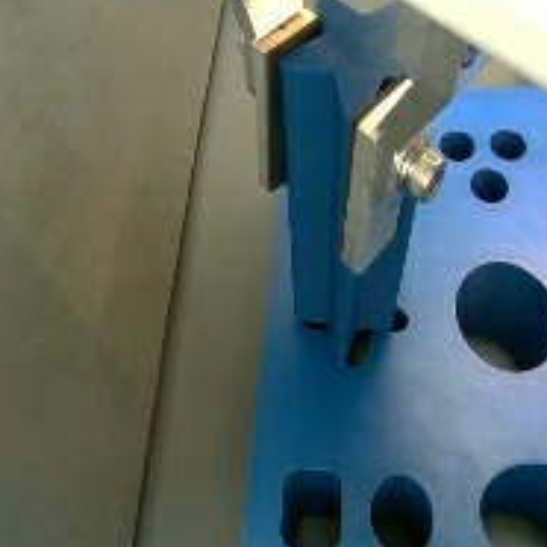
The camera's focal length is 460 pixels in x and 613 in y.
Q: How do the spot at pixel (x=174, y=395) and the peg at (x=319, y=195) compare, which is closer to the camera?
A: peg at (x=319, y=195)
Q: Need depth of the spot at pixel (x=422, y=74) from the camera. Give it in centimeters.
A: 11.0
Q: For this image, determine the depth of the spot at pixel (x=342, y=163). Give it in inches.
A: 5.2
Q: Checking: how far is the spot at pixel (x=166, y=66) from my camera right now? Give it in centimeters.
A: 35.0
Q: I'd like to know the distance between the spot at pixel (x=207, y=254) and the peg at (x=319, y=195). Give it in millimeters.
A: 157
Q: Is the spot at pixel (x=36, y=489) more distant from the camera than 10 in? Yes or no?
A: No.
